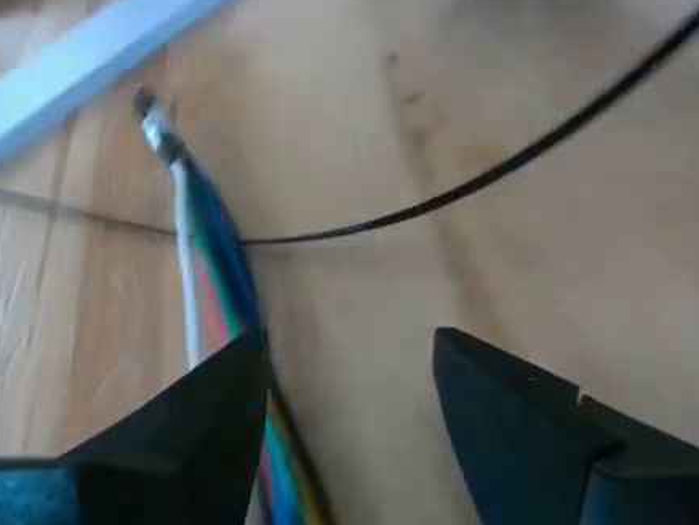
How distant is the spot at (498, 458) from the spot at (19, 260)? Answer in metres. 0.166 metres
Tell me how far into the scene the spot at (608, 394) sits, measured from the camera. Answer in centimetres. 11.4 centimetres
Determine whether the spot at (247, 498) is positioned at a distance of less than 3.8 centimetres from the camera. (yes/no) no
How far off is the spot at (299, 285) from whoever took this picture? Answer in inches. 5.6 inches
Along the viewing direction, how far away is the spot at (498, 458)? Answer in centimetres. 8.0 centimetres
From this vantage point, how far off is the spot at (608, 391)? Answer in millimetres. 115 millimetres
